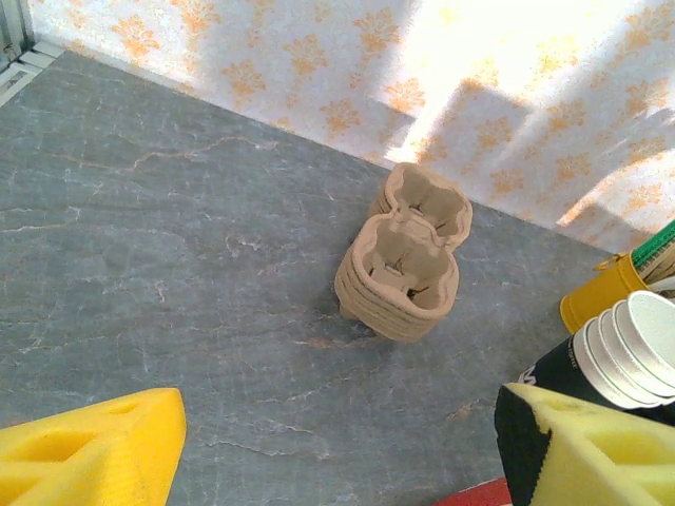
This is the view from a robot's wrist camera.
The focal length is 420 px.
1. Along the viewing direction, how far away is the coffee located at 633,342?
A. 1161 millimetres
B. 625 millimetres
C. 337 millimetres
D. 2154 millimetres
C.
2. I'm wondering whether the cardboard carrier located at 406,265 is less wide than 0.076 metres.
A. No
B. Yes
A.
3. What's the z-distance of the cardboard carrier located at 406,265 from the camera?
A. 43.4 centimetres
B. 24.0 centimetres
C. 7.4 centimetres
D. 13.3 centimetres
A.
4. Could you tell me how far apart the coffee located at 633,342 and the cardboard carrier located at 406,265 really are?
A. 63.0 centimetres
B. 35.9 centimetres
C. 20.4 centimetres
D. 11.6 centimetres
C.
